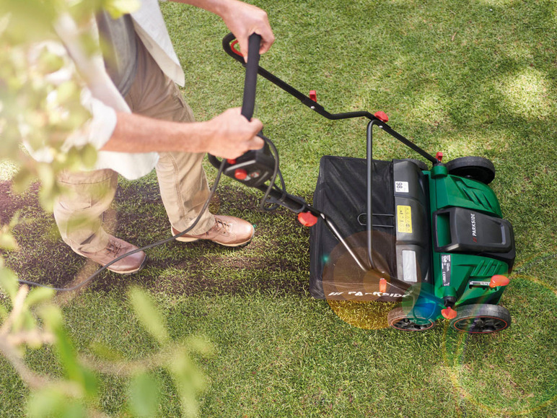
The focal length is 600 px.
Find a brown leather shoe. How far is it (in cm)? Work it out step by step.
Position in the image: (224, 232)
Edge pixels: (172, 234), (255, 230)
Size in pixels = sqrt((255 - 172)**2 + (234 - 230)**2) = 83 px
True size ~ 31.9 cm
Depth = focal length * true size / size in pixels = 600 * 31.9 / 83 = 230.6 cm
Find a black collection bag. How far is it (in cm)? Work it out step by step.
Position in the image: (351, 228)
Edge pixels: (345, 299), (357, 159)
Size in pixels = sqrt((357 - 345)**2 + (299 - 159)**2) = 141 px
True size ~ 47.8 cm
Depth = focal length * true size / size in pixels = 600 * 47.8 / 141 = 203.4 cm
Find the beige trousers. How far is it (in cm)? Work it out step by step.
Position in the image: (168, 170)
Edge pixels: (86, 251), (182, 98)
Size in pixels = sqrt((182 - 86)**2 + (251 - 98)**2) = 181 px
True size ~ 55.9 cm
Depth = focal length * true size / size in pixels = 600 * 55.9 / 181 = 185.3 cm
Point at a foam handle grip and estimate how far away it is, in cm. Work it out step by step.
Position in the image: (251, 76)
Edge pixels: (247, 118), (255, 33)
Size in pixels = sqrt((255 - 247)**2 + (118 - 33)**2) = 85 px
True size ~ 22.3 cm
Depth = focal length * true size / size in pixels = 600 * 22.3 / 85 = 157.4 cm
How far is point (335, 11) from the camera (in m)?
2.871
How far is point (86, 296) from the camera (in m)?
2.294
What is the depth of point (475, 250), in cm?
190.6
